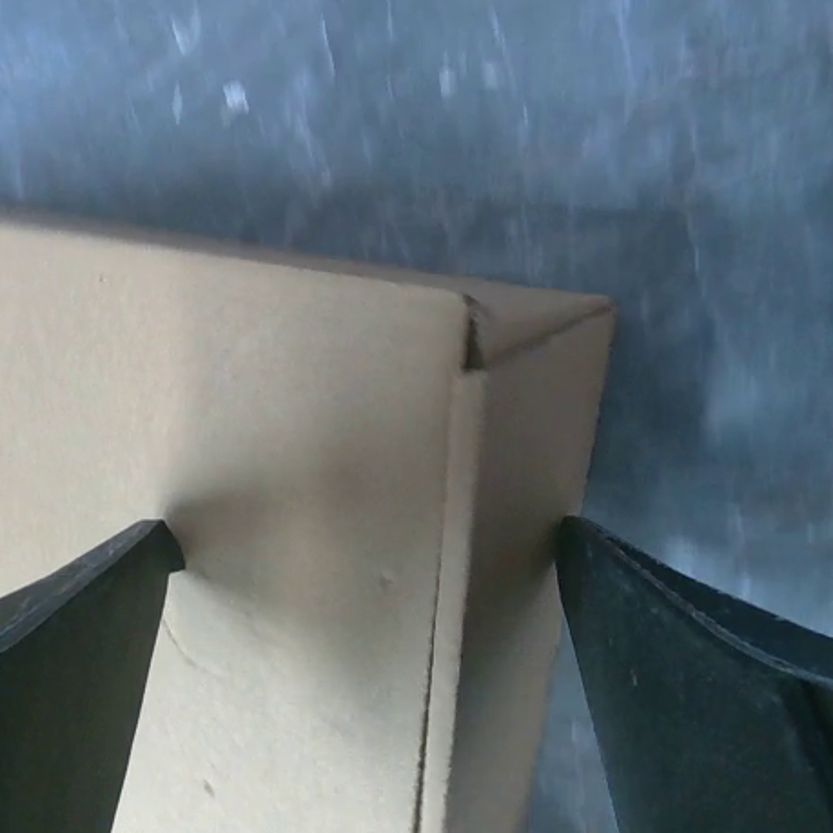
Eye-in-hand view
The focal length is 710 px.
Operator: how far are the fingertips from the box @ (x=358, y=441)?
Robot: 4.0 centimeters.
